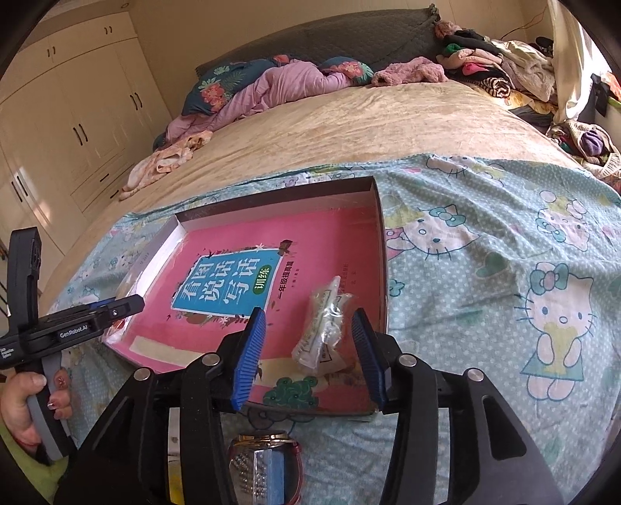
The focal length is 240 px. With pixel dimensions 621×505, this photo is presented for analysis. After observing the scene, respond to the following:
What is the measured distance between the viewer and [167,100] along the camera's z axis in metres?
2.019

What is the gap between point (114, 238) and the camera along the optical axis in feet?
1.531

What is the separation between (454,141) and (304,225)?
1.132 feet

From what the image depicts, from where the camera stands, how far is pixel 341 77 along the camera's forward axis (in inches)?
42.21

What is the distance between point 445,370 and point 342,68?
57.77 inches

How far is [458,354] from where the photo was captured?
4.86 inches

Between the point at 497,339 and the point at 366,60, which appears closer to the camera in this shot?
the point at 497,339

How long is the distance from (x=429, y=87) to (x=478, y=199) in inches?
37.30

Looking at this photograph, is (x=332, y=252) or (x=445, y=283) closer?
(x=445, y=283)

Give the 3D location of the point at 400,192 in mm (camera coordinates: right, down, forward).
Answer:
(112, -76, 269)

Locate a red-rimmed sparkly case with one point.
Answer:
[268, 466]

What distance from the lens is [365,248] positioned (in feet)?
0.719

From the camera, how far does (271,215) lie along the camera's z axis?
298 millimetres

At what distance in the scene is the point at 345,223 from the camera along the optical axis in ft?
0.831

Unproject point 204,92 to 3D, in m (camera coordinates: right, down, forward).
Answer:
(-0.591, -0.922, 1.024)

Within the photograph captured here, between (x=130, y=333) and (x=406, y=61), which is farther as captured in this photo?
(x=406, y=61)

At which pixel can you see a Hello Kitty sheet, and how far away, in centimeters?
(505, 272), 14.0 centimeters

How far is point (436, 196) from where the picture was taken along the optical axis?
9.34 inches
